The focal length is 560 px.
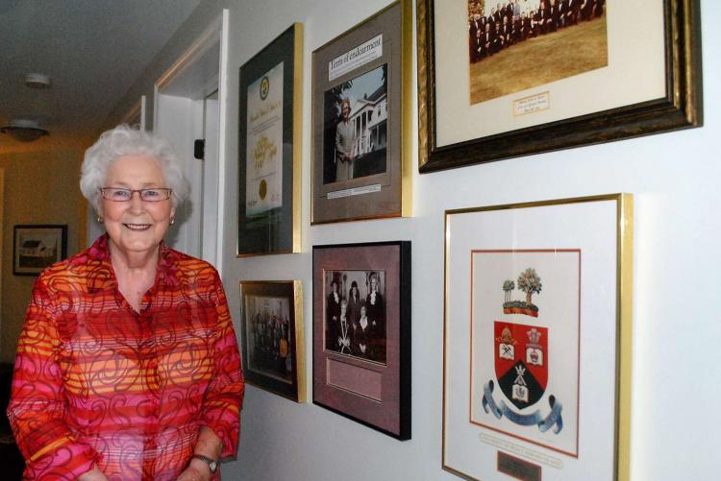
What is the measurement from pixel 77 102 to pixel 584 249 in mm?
4245

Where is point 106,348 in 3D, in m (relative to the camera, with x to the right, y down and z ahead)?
(-0.61, 0.26, 1.36)

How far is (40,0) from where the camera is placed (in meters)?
2.37

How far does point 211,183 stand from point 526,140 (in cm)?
213

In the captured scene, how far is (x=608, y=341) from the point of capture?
0.73m

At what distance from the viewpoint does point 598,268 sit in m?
0.75

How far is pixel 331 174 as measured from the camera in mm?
1346

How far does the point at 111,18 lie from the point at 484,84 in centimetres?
224

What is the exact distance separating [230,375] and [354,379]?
18.8 inches

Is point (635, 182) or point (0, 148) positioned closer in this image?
point (635, 182)

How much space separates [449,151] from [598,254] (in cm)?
35

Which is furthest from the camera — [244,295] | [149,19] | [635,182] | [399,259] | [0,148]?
[0,148]

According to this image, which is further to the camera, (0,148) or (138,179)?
(0,148)

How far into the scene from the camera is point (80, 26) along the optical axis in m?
2.65

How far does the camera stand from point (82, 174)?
157 cm

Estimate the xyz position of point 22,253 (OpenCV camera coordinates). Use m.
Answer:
(-3.57, 0.14, 5.95)

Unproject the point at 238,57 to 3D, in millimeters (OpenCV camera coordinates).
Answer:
(-432, -652, 1999)

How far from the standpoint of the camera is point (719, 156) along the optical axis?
632 mm

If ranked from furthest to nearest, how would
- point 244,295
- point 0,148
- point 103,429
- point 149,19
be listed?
point 0,148 → point 149,19 → point 244,295 → point 103,429

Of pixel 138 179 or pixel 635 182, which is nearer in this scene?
pixel 635 182

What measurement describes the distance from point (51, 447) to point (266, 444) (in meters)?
0.66

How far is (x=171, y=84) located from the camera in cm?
273

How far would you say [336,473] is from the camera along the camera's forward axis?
53.2 inches
